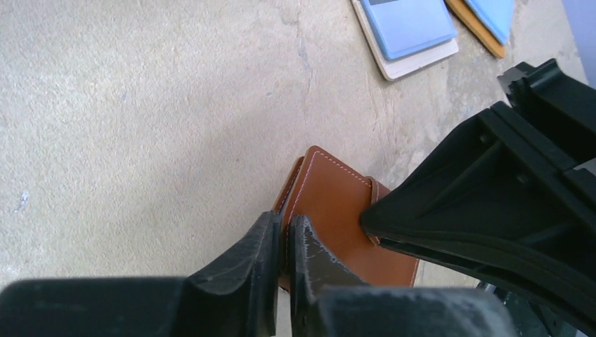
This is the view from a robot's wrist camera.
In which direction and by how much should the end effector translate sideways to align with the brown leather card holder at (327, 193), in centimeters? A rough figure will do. Approximately 2 centimeters to the right.
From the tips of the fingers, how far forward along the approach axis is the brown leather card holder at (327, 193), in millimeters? Around 17 millimeters to go.
